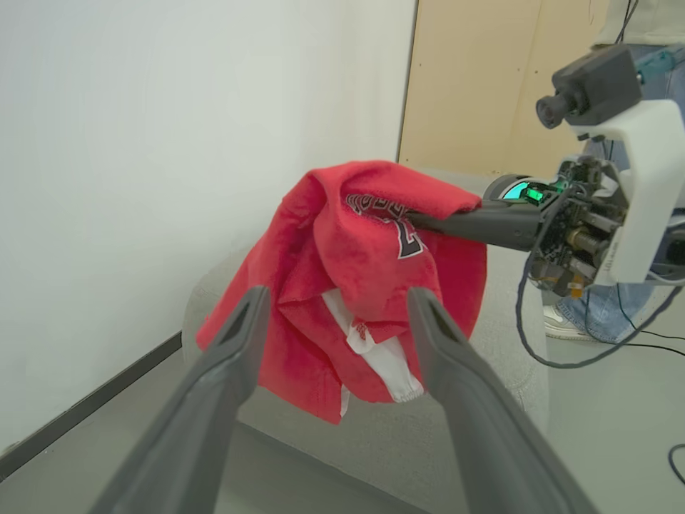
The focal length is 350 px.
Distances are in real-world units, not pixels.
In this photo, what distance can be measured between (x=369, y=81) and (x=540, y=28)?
791 millimetres

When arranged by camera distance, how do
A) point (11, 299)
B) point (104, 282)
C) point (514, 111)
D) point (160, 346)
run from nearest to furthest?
point (11, 299) → point (104, 282) → point (160, 346) → point (514, 111)

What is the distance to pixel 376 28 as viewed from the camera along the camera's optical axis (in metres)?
1.424

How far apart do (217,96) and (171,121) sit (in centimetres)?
14.2

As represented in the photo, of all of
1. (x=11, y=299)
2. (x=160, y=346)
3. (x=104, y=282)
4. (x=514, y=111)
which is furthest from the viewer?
(x=514, y=111)

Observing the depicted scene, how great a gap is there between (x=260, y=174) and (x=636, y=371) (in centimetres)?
111.9

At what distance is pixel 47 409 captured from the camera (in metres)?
0.607

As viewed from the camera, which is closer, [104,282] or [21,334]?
[21,334]

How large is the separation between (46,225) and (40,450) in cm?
42.1

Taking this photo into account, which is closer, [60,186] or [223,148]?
[60,186]

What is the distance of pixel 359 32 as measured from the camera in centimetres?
131.0

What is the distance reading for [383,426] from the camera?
0.436 m

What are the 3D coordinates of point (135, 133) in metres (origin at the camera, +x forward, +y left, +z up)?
(0.666, 0.394, 0.237)

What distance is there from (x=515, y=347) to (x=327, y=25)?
3.732ft

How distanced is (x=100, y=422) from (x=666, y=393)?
127.3 centimetres

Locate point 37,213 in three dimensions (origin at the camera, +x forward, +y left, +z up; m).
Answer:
(0.551, 0.494, 0.070)

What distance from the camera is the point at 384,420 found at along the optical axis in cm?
43.3

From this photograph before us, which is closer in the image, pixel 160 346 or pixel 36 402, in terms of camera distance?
pixel 36 402

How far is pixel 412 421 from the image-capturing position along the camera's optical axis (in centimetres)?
41.8

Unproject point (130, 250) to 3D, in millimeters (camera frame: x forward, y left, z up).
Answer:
(703, 429, 14)

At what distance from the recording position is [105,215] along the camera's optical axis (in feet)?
2.125

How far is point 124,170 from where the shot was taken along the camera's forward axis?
0.660 meters

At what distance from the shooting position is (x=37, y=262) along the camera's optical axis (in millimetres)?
562
